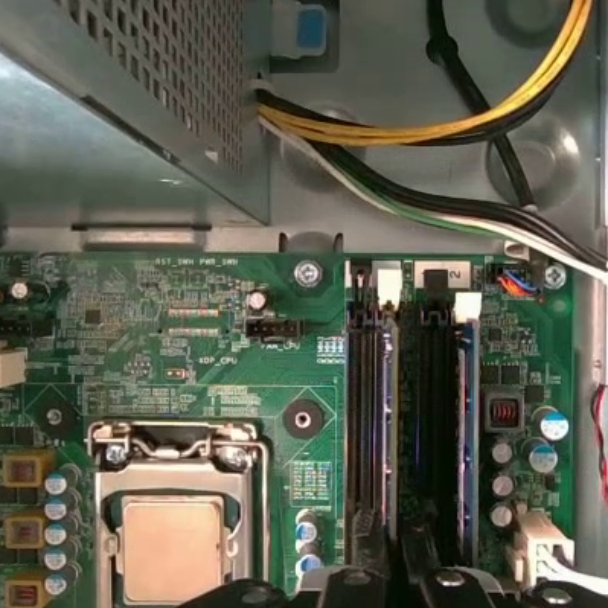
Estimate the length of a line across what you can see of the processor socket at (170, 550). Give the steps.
Real span ≈ 3.1 cm
Opposite edges: (121, 550), (224, 550)
Span in pixels = 224 - 121 = 103 px
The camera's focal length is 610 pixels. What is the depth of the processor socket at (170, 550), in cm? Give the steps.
Distance from the camera = focal length × real span / span in pixels = 610 × 3.1 / 103 = 18.4 cm
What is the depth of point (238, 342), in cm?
18.0
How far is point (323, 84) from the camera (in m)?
0.19
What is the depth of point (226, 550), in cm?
17.5
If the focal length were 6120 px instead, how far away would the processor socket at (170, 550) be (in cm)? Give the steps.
Distance from the camera = focal length × real span / span in pixels = 6120 × 3.1 / 103 = 184.2 cm
